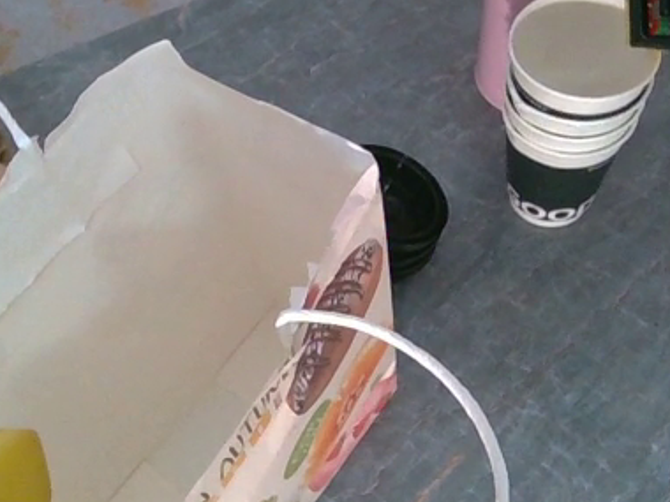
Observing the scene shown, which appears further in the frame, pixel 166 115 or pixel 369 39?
pixel 369 39

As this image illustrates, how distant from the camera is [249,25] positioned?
668mm

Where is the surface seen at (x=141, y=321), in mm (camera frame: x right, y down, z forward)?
(-104, 38, 379)

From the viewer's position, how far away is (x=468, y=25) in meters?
0.642

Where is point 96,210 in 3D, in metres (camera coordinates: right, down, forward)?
(-0.105, -0.018, 0.304)

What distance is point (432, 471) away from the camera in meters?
0.453

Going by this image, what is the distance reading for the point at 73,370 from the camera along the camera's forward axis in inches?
13.71

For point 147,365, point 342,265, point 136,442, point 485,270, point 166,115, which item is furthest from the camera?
point 485,270

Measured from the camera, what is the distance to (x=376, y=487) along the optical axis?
452mm

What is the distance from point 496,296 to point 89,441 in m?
0.288

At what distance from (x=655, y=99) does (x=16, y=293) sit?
1.707 feet

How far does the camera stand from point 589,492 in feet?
1.440

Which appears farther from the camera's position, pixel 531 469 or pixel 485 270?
pixel 485 270

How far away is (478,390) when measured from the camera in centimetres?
47.6

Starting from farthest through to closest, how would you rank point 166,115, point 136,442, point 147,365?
point 136,442 > point 147,365 > point 166,115

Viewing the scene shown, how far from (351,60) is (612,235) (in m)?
0.278

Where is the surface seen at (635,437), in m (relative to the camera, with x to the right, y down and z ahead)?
(0.194, 0.120, 0.451)

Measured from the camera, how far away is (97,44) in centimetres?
67.4

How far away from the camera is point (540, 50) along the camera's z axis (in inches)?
15.96

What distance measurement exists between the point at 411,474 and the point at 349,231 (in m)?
0.262

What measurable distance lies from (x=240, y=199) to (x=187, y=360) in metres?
0.150

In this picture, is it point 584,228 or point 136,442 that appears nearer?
point 136,442

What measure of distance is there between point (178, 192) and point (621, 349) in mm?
326
